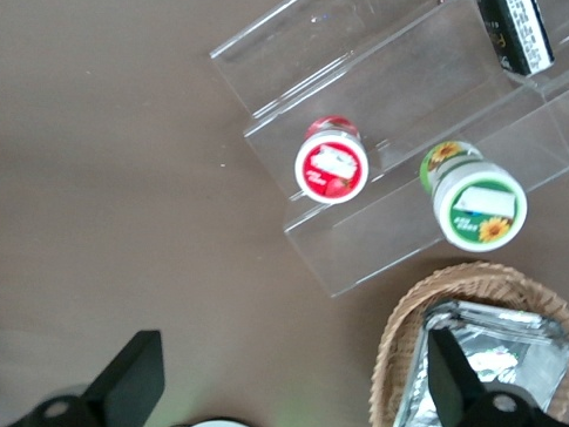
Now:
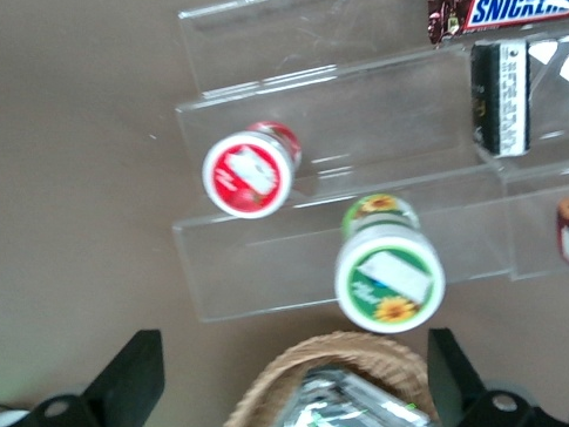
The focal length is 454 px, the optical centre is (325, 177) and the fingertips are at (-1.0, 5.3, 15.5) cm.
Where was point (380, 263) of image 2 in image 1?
[469, 197]
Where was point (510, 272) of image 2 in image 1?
out of view
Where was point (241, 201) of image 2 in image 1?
[333, 190]
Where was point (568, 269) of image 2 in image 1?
out of view
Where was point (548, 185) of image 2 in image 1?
out of view
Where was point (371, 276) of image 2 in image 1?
[466, 209]
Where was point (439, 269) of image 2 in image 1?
[517, 184]
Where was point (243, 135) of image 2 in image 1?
[317, 137]
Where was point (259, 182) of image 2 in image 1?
[343, 169]
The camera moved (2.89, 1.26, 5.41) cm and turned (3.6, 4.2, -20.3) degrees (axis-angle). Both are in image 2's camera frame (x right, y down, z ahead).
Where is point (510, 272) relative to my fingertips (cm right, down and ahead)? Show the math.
Same point in image 1: out of view, so can't triangulate
Depth by eye ≈ 32.0 cm
Right of the camera ≈ 13.2 cm
Down from the camera ≈ 6.7 cm
Offset = (right, down, depth) - fingertips = (13.2, 6.7, 32.0) - (-1.0, 5.3, 15.5) = (14.2, 1.4, 16.5) cm
Is that point where the fingertips would close? no
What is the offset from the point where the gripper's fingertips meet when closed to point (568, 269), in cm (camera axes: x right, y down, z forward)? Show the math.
Same point in image 1: out of view, so can't triangulate
Depth by eye ≈ 31.0 cm
Right of the camera ≈ 16.8 cm
Down from the camera ≈ 6.3 cm
Offset = (right, down, depth) - fingertips = (16.8, 6.3, 31.0) - (-1.0, 5.3, 15.5) = (17.8, 1.0, 15.5) cm
Is that point where the fingertips would close? no
